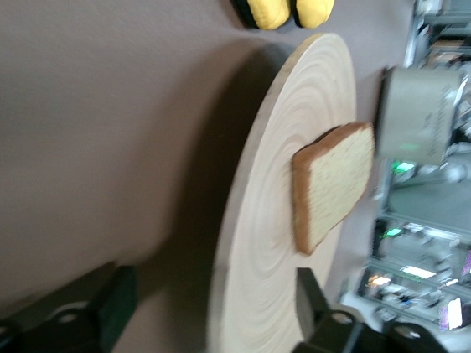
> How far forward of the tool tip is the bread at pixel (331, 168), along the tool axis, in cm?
11.9 centimetres
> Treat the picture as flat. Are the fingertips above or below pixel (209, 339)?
above
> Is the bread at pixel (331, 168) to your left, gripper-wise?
no
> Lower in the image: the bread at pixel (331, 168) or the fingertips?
the fingertips
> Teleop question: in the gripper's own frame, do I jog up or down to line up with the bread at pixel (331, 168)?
up
